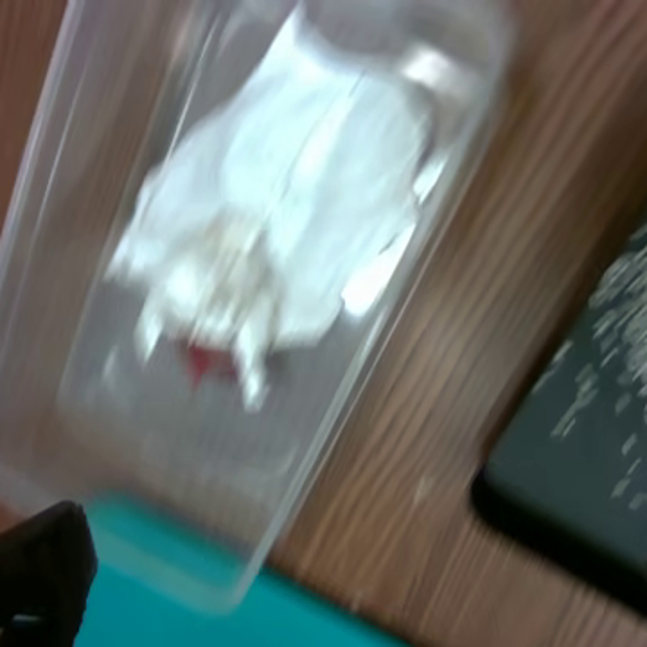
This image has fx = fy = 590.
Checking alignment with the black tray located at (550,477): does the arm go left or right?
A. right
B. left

A

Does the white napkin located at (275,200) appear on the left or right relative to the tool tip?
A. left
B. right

A

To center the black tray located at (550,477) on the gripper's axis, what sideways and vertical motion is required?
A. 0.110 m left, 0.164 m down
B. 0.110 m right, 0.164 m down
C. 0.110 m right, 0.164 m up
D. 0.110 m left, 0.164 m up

B

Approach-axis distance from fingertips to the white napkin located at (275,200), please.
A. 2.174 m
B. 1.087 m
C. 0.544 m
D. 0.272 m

D

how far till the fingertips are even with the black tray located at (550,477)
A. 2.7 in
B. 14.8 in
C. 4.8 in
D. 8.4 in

D

